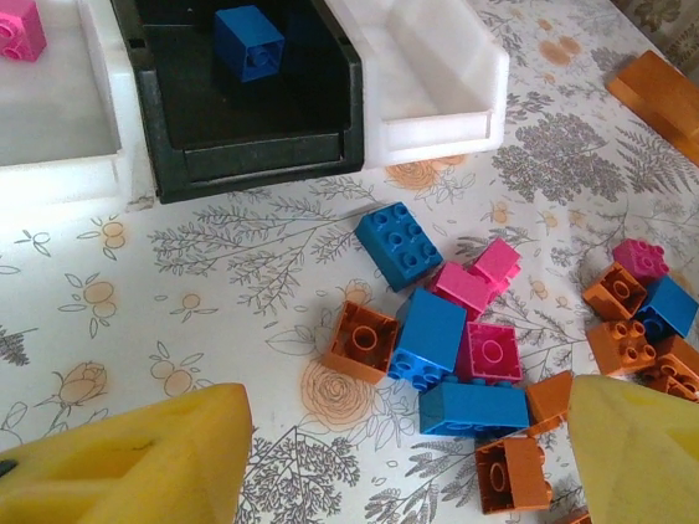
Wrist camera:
Aligning the TCP with the pink lego at 21,39 requires a shift to the left.
Comparing the blue lego at 474,409 with the small blue rectangular plastic brick at 402,251, the fingertips are nearer to the blue lego.
Distance from the claw tips to the black container at 193,145 is estimated at 204 millimeters.
